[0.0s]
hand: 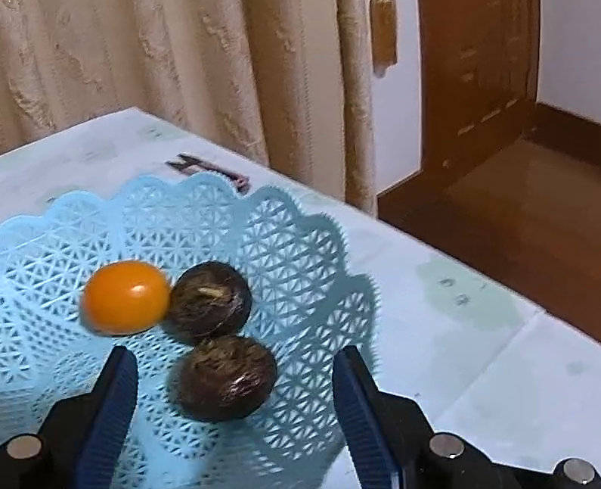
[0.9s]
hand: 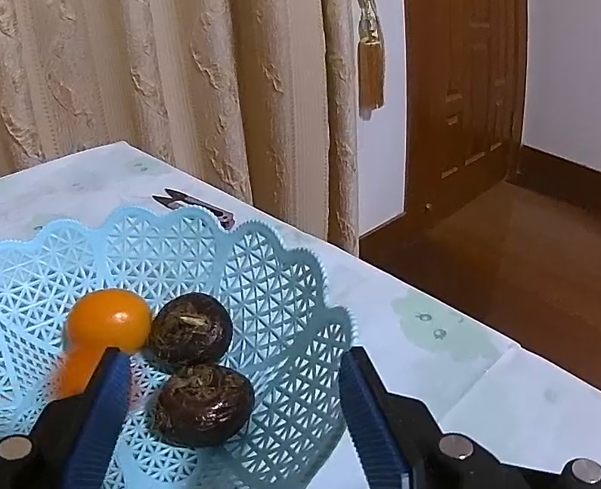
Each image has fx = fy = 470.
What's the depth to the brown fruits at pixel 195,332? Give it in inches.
Roughly 7.9 inches

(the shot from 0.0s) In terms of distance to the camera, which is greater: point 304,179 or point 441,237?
Point 441,237

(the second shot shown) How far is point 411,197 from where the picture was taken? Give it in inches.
Roughly 62.6 inches

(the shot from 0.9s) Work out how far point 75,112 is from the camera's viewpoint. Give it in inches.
Roughly 28.2 inches

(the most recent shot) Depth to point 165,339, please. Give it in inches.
Roughly 8.0 inches

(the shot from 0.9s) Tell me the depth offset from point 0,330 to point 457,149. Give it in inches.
Roughly 59.4 inches

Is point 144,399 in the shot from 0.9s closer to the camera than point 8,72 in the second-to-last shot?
Yep

